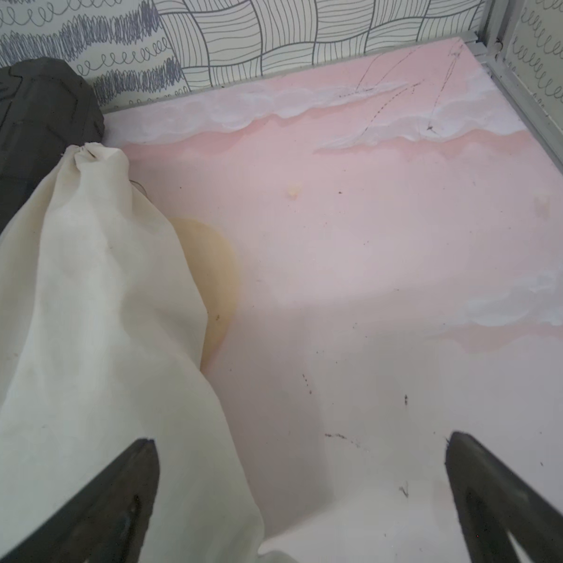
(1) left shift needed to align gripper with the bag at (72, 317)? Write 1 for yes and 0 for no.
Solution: 1
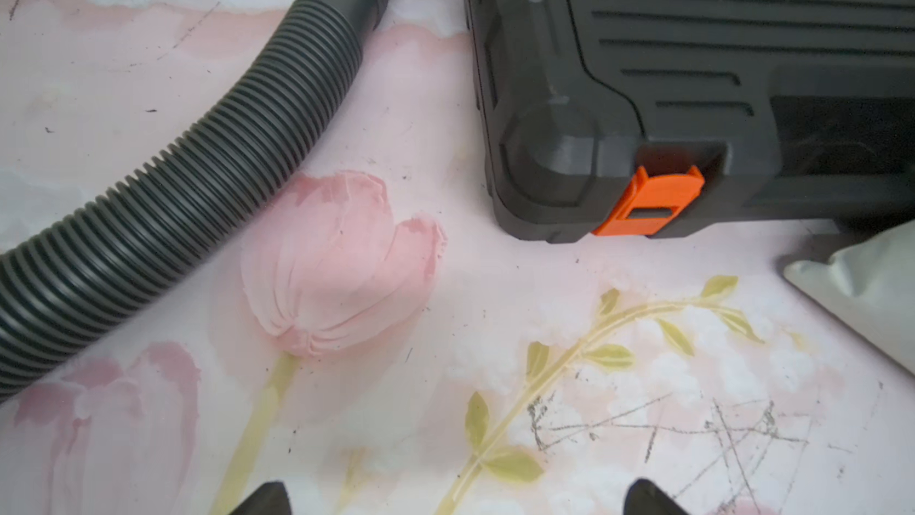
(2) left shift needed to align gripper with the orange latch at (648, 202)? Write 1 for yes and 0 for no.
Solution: 0
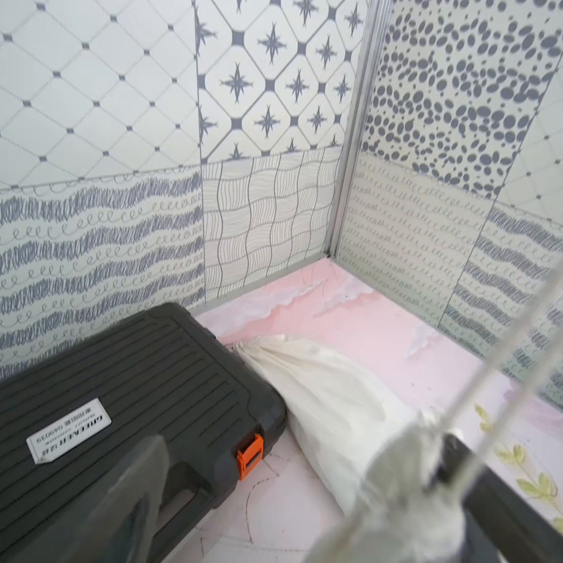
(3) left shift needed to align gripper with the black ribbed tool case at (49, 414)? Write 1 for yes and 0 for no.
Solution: 1
